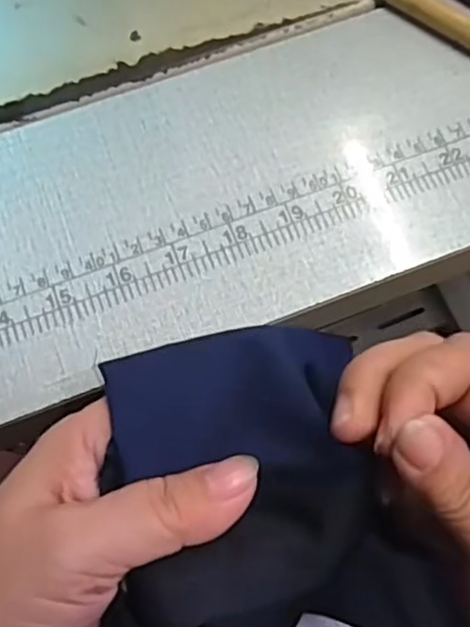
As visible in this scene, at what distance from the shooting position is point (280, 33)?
1.001ft

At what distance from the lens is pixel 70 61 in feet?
0.99

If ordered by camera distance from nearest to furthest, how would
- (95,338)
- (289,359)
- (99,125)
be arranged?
1. (289,359)
2. (95,338)
3. (99,125)

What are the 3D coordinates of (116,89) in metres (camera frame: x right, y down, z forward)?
(-0.053, -0.101, 0.298)

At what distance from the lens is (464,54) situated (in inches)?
11.68

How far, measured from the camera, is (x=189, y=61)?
30.3 cm

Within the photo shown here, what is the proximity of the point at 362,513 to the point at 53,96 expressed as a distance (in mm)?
223

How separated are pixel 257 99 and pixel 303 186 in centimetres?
4.8

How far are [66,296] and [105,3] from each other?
14.6 centimetres

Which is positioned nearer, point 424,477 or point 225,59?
point 424,477

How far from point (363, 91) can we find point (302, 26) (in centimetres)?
4.5

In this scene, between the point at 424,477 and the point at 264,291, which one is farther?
the point at 264,291

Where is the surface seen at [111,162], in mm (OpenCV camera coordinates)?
(-53, -65, 286)

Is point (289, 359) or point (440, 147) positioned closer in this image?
point (289, 359)

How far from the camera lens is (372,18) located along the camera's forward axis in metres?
0.31

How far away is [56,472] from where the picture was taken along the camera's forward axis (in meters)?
0.19

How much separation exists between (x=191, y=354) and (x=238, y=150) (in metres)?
0.11

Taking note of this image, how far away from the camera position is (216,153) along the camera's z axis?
0.941 ft

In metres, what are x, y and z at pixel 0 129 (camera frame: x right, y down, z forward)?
(-0.103, -0.081, 0.294)

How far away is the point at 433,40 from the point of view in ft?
0.99

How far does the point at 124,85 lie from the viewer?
11.75 inches

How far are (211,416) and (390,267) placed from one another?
0.11 m

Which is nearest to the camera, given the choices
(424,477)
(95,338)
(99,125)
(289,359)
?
(424,477)
